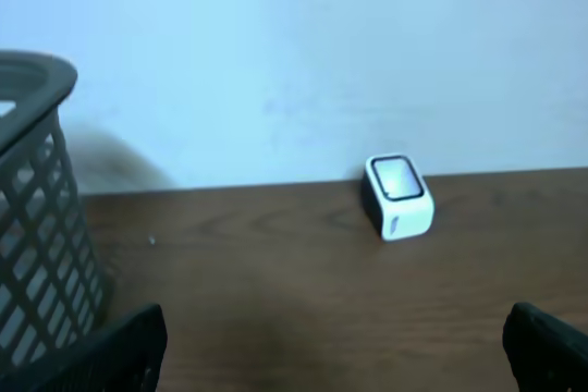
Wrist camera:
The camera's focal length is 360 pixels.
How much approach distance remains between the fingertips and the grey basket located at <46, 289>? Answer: 5.4 inches.
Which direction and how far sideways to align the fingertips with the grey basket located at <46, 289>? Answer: 8.7 inches left.
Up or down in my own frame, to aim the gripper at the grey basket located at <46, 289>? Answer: Down.
